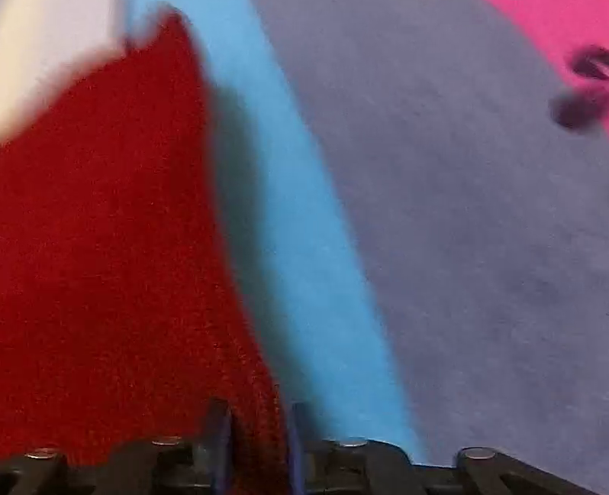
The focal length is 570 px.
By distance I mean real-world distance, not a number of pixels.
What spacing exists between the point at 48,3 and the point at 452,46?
48.9 cm

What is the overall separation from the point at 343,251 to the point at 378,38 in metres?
0.141

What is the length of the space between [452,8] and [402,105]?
8.3 centimetres

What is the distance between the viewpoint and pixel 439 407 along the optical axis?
188 millimetres

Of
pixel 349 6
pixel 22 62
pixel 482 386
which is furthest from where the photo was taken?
pixel 22 62

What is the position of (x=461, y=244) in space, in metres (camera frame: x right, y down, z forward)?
(0.061, -0.001, 0.218)

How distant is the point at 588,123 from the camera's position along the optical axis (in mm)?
228

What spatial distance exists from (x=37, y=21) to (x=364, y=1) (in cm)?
40.0

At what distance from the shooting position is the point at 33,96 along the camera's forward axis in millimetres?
436

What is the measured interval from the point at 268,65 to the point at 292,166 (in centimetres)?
8.9

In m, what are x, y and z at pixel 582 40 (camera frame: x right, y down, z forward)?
(0.143, -0.107, 0.255)

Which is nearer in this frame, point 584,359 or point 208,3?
point 584,359

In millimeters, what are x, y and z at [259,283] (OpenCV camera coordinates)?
(-19, 15, 243)

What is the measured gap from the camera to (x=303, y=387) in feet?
0.690

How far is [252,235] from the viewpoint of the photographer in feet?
0.848

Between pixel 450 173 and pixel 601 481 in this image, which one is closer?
pixel 601 481

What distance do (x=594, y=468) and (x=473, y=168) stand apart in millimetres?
131

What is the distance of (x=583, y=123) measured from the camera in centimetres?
22.8

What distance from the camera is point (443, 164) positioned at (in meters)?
0.242

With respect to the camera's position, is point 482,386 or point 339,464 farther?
point 482,386

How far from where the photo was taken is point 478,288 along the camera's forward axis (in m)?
0.207

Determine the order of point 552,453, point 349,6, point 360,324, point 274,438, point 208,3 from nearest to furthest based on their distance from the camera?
point 274,438 → point 552,453 → point 360,324 → point 349,6 → point 208,3

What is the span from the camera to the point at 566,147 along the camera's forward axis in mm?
225
